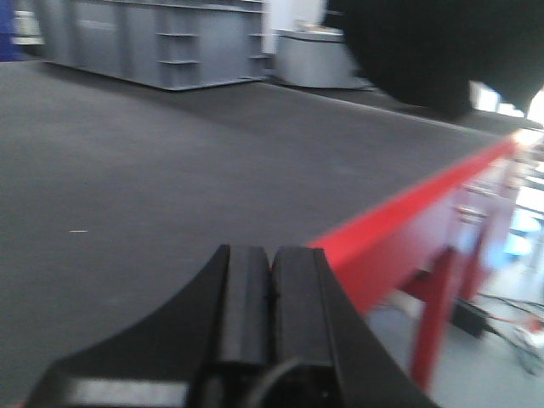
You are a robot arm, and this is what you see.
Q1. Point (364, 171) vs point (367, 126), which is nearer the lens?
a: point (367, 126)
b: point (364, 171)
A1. b

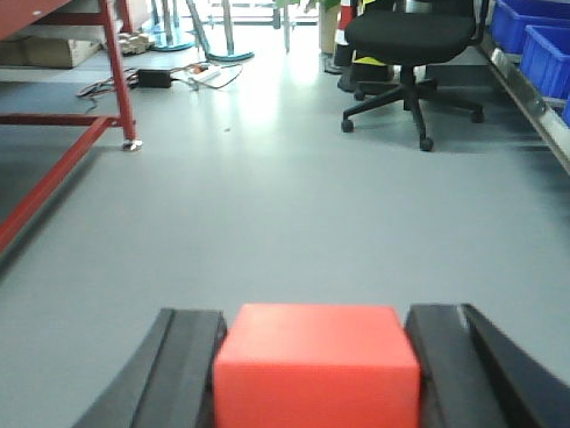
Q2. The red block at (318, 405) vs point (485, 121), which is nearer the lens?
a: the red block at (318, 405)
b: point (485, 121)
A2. a

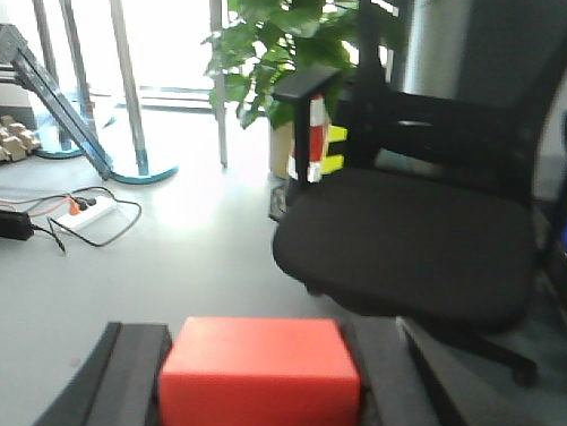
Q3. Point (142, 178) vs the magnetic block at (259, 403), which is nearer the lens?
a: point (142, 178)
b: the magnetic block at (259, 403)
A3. b

